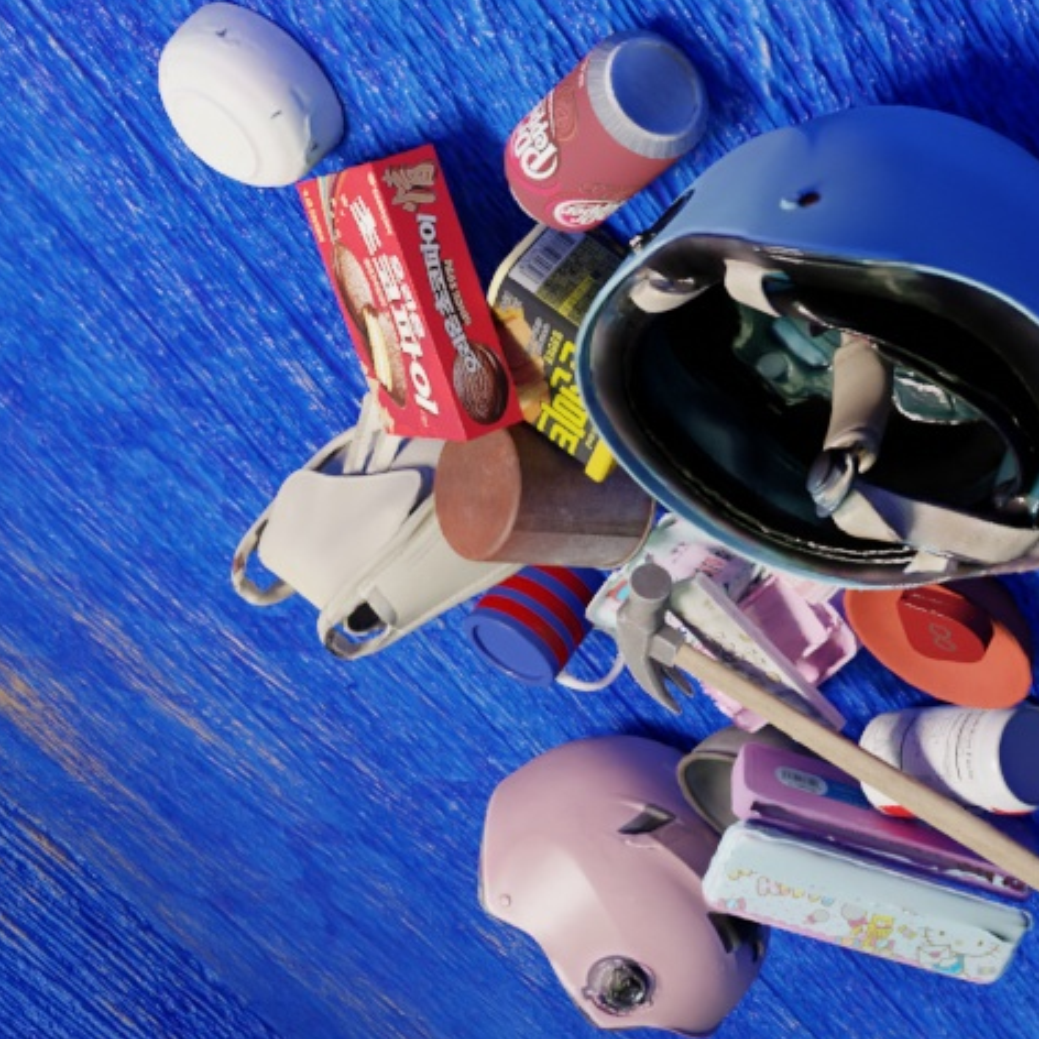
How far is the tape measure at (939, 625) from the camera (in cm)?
113.1
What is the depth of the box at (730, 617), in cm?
130.4
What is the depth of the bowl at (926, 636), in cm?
118.1
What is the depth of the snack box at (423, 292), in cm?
112.6
